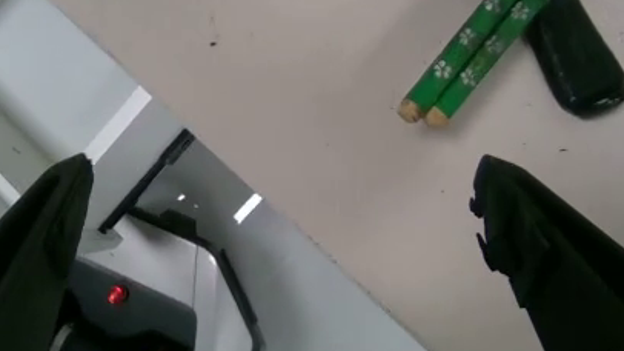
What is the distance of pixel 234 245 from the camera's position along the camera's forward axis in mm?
957

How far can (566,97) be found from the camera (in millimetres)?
171

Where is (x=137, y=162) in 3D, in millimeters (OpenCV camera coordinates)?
(-201, -15, 551)

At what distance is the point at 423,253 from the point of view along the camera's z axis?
0.172 metres

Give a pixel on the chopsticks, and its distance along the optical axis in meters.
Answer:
(501, 20), 0.165 meters

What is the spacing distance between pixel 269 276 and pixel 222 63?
812 mm

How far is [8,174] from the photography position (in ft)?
1.578

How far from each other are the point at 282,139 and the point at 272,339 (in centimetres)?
85.2

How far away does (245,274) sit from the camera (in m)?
0.957

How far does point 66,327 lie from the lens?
77.0 centimetres

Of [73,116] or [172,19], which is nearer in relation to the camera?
[172,19]

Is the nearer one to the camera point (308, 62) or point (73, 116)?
point (308, 62)

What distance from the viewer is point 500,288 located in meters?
0.171

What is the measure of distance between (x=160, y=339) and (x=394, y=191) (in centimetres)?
70.7

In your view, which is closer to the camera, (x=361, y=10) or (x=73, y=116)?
(x=361, y=10)

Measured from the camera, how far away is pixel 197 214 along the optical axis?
0.957 m

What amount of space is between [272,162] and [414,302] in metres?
0.067

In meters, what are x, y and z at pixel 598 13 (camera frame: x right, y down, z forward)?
(0.095, -0.055, 0.180)
